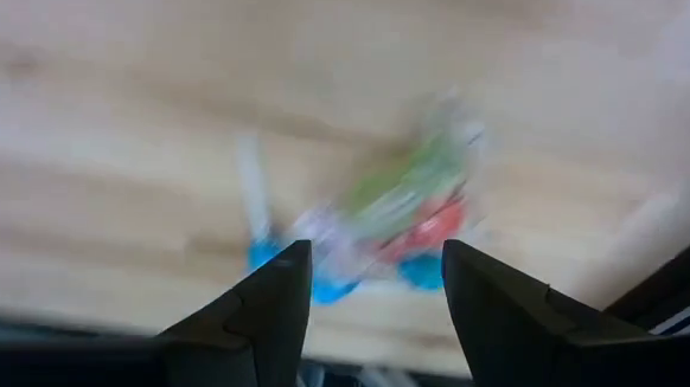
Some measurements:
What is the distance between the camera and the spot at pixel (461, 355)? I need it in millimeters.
It's 261 millimeters away.
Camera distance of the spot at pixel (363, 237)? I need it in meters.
0.162 meters or so.
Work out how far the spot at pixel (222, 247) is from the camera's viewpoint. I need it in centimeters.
Looks like 19.1 centimeters.
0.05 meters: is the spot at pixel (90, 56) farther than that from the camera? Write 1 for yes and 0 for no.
1
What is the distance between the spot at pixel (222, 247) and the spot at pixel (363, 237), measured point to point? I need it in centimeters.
7.5 centimeters
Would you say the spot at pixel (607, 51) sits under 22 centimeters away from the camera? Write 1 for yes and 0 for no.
1
